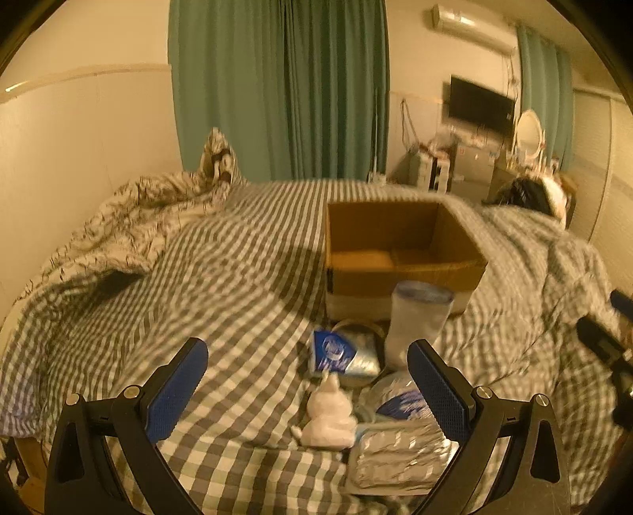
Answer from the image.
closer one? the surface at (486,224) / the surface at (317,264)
The surface at (317,264)
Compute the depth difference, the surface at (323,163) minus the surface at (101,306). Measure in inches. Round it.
About 73 inches
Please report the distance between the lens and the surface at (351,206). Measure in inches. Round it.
About 16 inches
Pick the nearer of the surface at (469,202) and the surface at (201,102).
The surface at (469,202)
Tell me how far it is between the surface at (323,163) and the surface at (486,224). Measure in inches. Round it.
About 76 inches
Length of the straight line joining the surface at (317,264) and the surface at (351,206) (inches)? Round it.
About 5 inches
